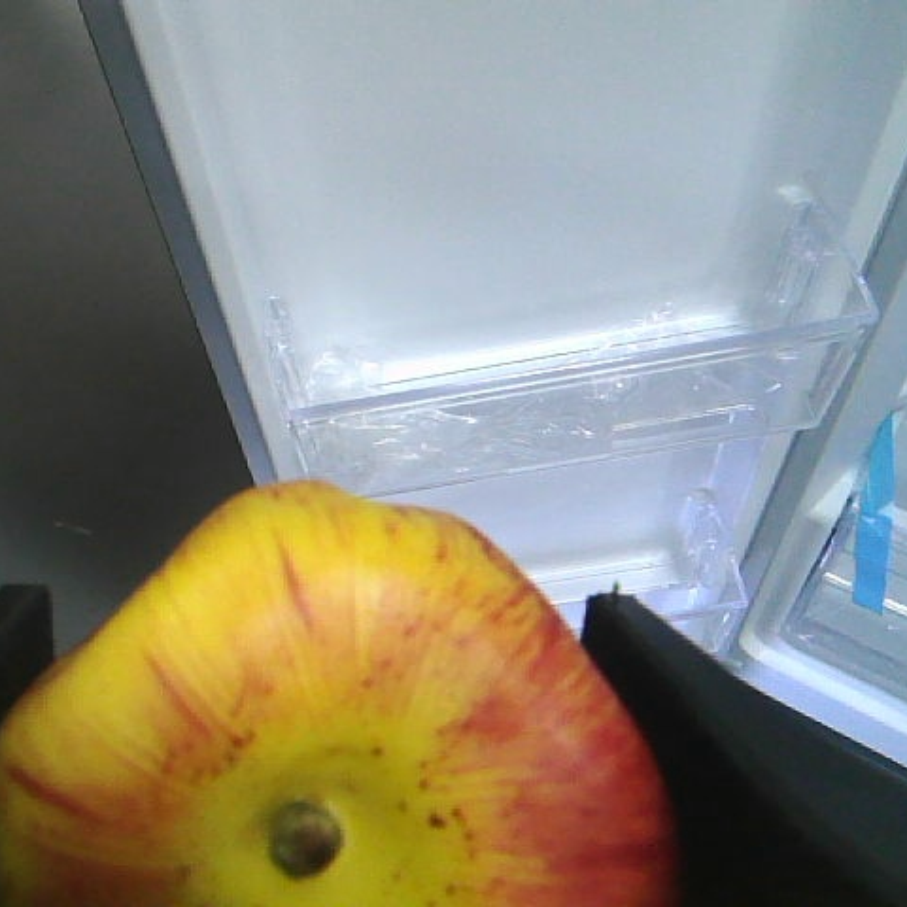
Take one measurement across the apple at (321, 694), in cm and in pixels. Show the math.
Physical size: about 5.8 cm
Edges: (25, 694), (613, 694)
Apparent size = 613 - 25 = 588 px
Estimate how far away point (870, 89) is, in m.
0.410
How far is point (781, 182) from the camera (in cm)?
46.8
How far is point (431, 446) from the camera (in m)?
0.493
